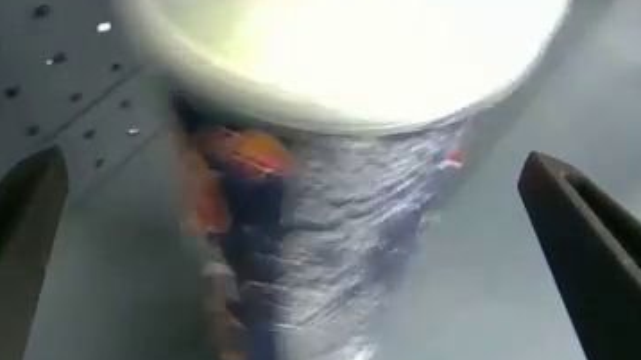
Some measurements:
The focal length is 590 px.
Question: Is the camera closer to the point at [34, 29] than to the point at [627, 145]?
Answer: Yes

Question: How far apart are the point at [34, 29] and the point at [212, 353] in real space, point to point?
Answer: Approximately 15.9cm

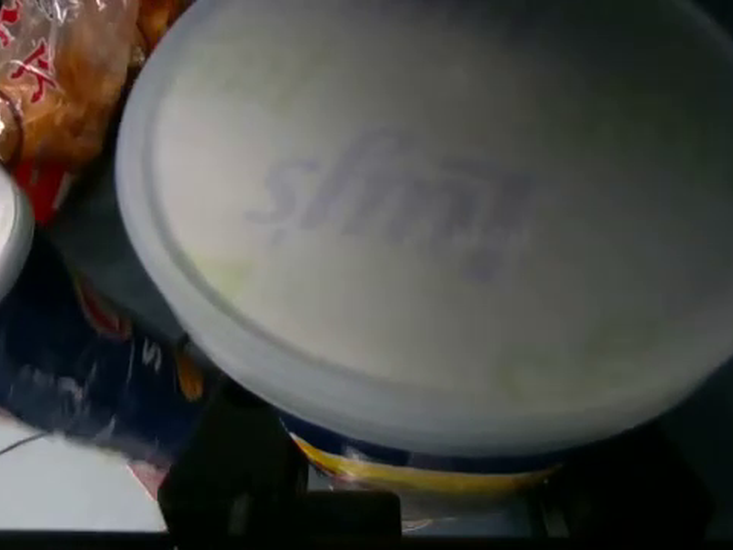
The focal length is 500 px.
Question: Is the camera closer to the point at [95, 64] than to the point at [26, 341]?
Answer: No

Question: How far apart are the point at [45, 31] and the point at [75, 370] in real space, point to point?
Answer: Approximately 33.1cm

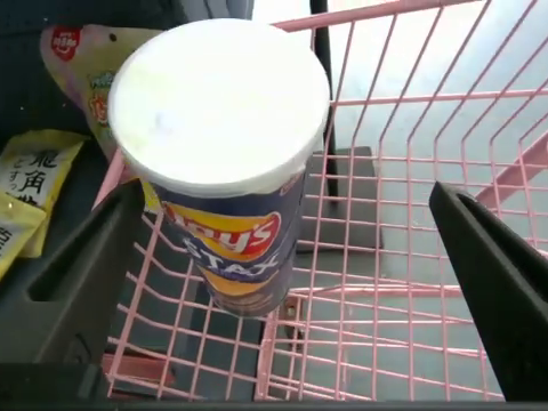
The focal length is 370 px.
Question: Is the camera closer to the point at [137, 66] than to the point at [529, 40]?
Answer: Yes

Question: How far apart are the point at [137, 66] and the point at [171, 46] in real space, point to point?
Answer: Approximately 1.4cm

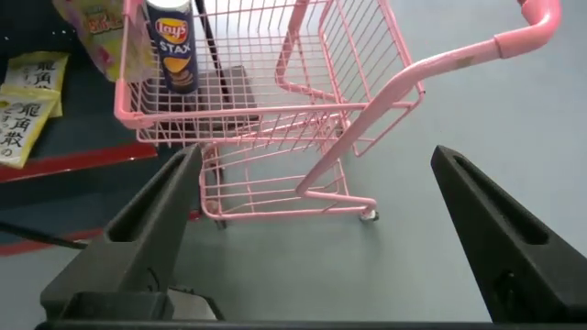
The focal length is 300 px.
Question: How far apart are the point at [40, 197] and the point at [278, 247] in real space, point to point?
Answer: Approximately 81.9cm

